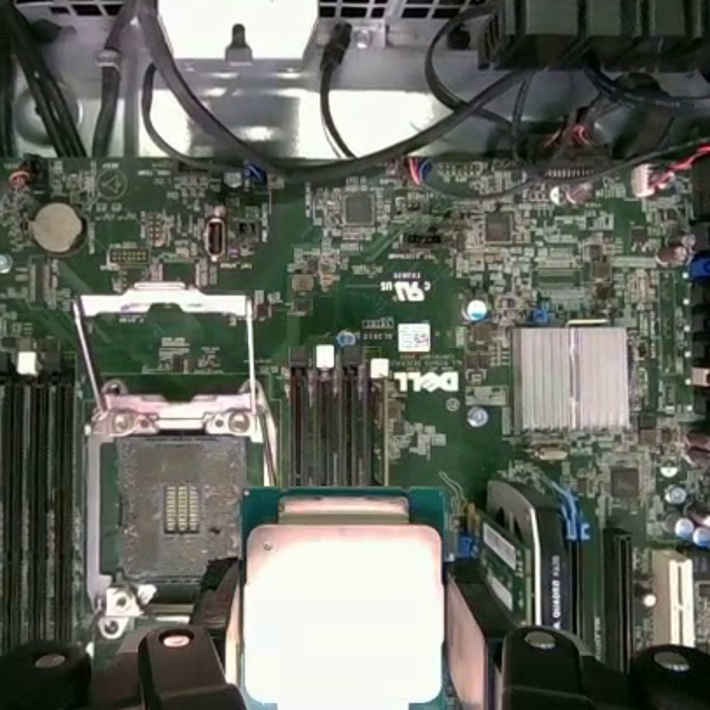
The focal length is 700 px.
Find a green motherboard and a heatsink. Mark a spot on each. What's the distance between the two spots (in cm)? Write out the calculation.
Green motherboard: at (394, 282), depth ≈ 28.8 cm
Heatsink: at (572, 369), depth ≈ 28.0 cm
Offset in the image plane ≈ 8.0 cm
Depth offset = 28.8 − 28.0 = 0.8 cm
Total distance = √(offset in the image plane² + depth offset²) = √(8.0² + 0.8²) = 8.0 cm
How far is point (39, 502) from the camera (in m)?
0.276
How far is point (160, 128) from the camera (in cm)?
30.2
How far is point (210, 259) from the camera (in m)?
0.287
